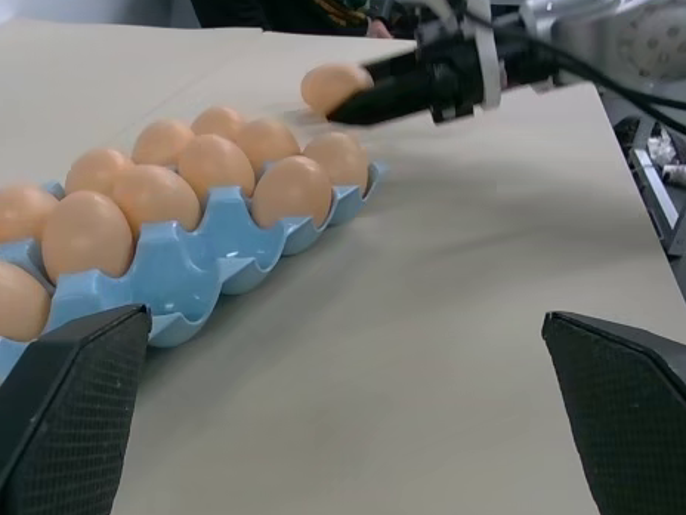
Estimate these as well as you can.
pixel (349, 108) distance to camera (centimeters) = 42.6
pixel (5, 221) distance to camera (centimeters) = 24.8
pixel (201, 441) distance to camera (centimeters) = 20.7
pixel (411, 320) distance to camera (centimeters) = 27.4
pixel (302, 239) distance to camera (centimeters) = 29.7
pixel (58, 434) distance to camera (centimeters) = 6.3
